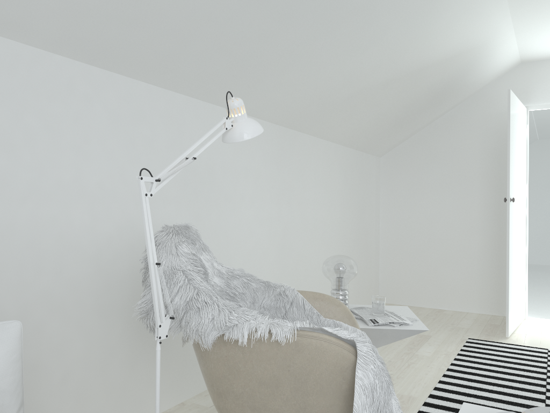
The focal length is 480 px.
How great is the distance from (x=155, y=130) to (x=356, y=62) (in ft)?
4.75

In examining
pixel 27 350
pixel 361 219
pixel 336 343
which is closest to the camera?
pixel 336 343

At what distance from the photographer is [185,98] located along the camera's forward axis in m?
2.53

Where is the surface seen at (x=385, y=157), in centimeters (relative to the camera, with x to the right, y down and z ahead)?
(124, -54, 533)

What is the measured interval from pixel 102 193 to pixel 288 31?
4.05 ft

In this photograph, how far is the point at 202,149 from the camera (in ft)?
4.44

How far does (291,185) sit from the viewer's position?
3.55 meters

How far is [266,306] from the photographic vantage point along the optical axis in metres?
1.94

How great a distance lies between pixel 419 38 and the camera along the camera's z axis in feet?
10.5

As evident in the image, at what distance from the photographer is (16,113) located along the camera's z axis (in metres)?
1.74

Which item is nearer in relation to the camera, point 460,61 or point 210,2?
point 210,2

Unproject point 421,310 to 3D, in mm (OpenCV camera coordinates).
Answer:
(1520, 1076, 4930)

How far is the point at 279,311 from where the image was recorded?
1.94 m

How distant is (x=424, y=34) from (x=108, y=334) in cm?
265

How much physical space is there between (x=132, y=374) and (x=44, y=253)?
0.75m

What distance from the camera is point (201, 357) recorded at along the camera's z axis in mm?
1515

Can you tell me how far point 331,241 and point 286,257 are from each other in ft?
2.70

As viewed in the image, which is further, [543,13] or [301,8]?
[543,13]

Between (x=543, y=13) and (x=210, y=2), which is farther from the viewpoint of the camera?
(x=543, y=13)

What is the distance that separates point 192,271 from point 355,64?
2084 mm

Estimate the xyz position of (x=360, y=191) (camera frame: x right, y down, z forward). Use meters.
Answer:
(0.87, -0.15, 4.82)

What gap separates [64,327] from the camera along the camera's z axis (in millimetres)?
1910

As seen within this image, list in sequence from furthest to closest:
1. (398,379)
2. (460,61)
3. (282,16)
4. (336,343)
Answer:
(460,61)
(398,379)
(282,16)
(336,343)
